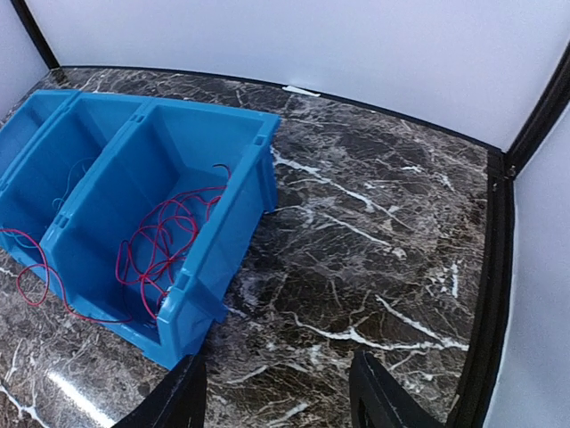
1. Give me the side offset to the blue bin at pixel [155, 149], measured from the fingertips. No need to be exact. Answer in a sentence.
The lateral shift required before the jaws line up with the blue bin at pixel [155, 149] is 14 cm to the left.
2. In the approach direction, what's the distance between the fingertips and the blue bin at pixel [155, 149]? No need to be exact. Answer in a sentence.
To be level with the blue bin at pixel [155, 149], the gripper must still advance 26 cm.
